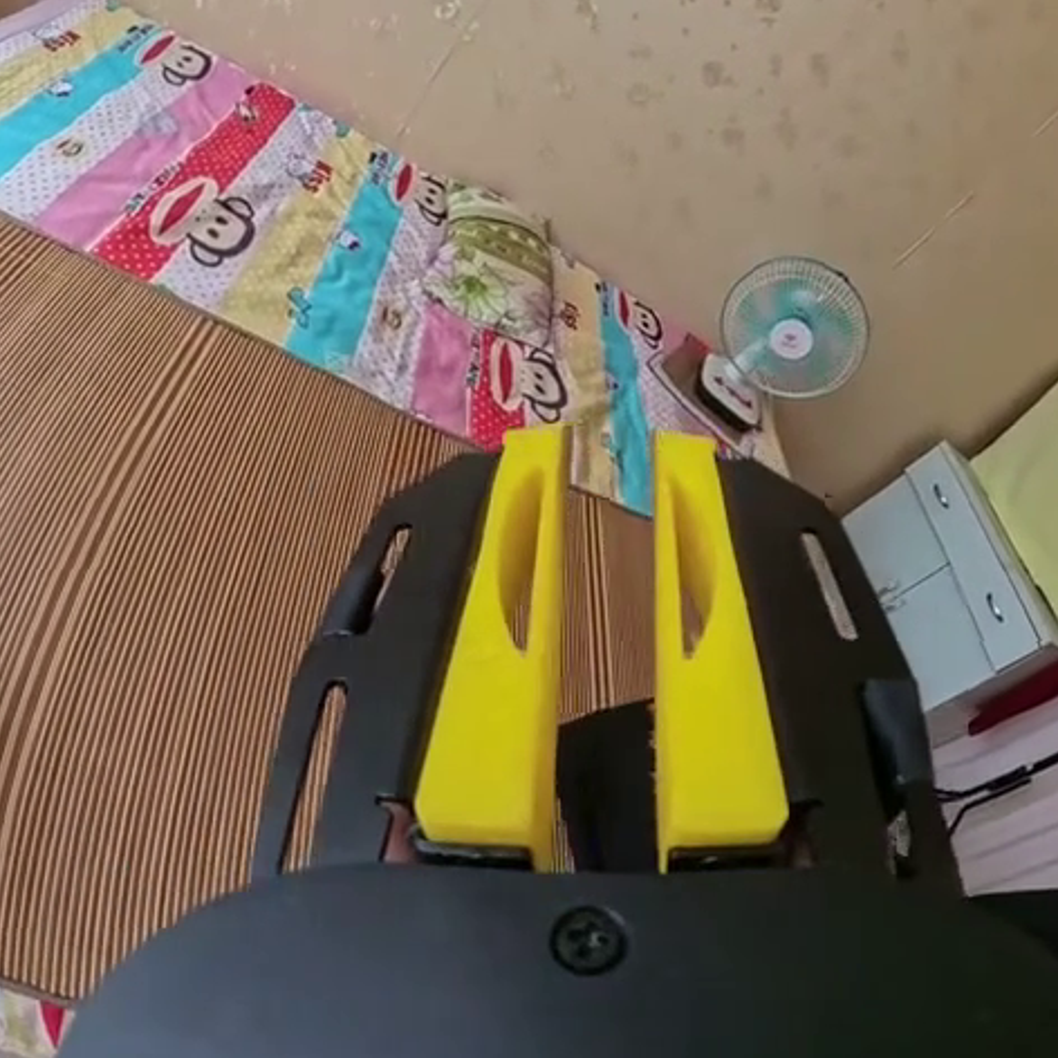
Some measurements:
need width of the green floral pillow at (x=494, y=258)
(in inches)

approx. 11.2 in

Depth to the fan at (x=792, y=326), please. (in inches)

approx. 65.4 in

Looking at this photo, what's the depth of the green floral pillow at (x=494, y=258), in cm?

approx. 144.8 cm

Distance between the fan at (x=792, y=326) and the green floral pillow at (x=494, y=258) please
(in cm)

approx. 80.7 cm

